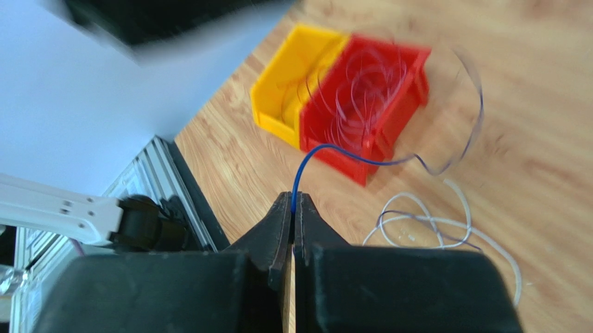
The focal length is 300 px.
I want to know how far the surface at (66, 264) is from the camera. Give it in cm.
Around 72.3 centimetres

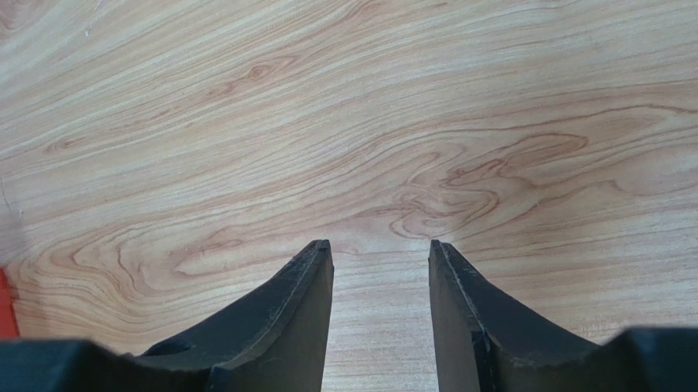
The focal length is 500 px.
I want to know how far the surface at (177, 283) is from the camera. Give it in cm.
Around 26.8 centimetres

